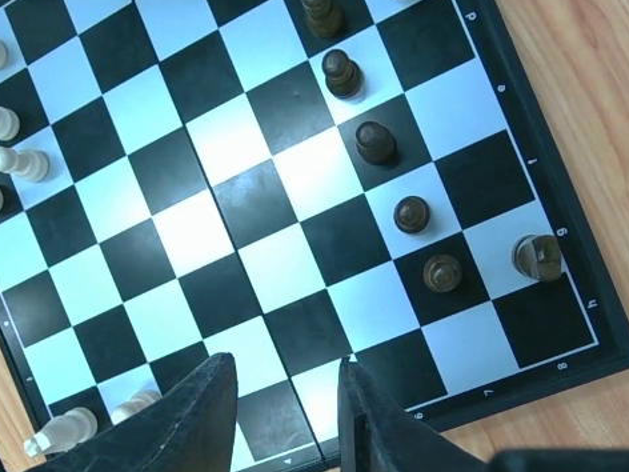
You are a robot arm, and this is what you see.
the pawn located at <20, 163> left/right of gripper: left
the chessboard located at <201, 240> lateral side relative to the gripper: left
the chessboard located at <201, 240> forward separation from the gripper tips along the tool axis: 0.11 m
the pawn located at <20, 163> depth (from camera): 0.27 m
